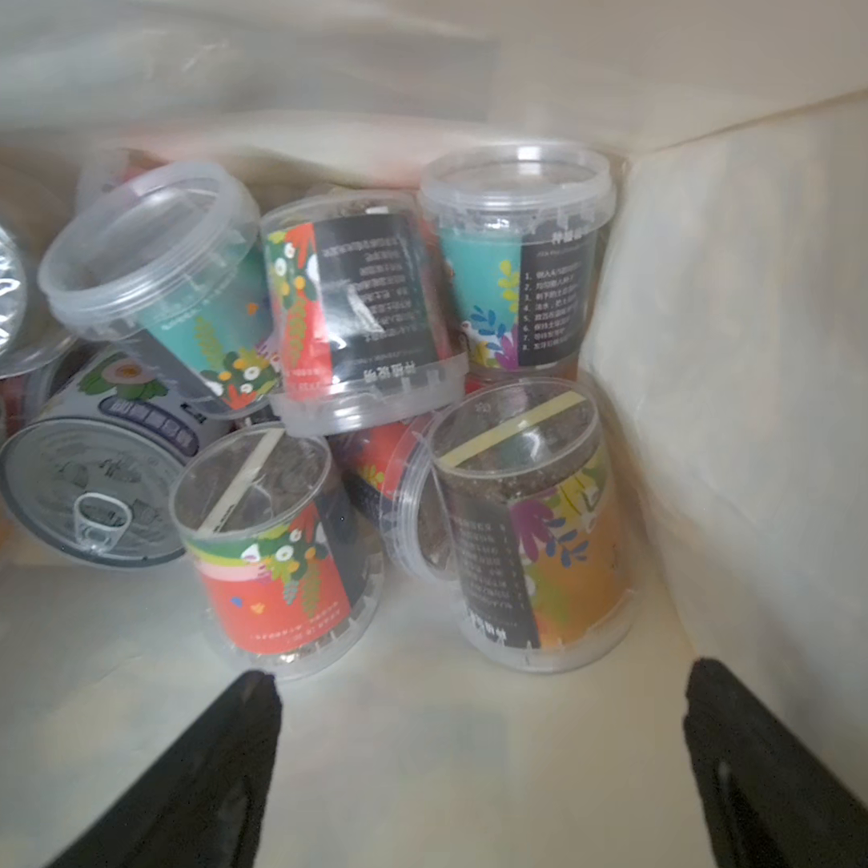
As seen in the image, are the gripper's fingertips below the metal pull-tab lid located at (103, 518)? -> Yes.
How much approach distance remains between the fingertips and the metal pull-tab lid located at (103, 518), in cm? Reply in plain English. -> The axial distance from the jaws to the metal pull-tab lid located at (103, 518) is 10.4 cm.
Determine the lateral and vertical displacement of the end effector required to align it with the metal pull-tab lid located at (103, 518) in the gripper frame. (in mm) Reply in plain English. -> Aligning the claw with the metal pull-tab lid located at (103, 518) in the gripper frame takes 150 mm to the left and 47 mm down.
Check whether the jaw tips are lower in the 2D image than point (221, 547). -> Yes.
